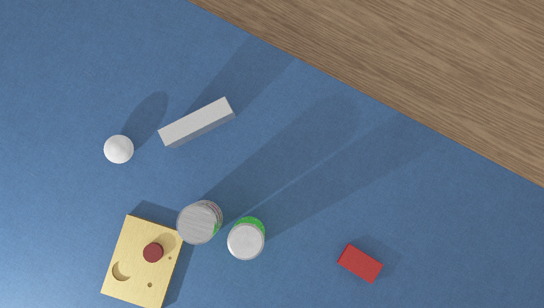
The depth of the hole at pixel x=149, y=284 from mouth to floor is 0.2 inches.
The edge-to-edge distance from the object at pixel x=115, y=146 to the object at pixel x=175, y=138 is 2.7 inches.
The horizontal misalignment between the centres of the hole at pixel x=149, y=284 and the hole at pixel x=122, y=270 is 2.4 inches.
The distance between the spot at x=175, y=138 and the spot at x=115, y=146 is 5.0 inches.
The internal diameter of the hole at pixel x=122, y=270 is 1.6 inches.
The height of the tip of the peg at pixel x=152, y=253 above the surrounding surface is 0.6 inches.
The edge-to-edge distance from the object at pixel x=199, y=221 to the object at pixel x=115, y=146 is 6.0 inches.
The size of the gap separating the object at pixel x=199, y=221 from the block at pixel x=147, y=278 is 0.4 inches.
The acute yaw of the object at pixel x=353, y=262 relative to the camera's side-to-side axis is 32 deg.
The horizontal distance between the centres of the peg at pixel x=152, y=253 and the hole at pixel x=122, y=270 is 2.9 inches.
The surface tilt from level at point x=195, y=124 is 0 deg.
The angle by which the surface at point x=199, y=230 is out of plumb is 90 deg.
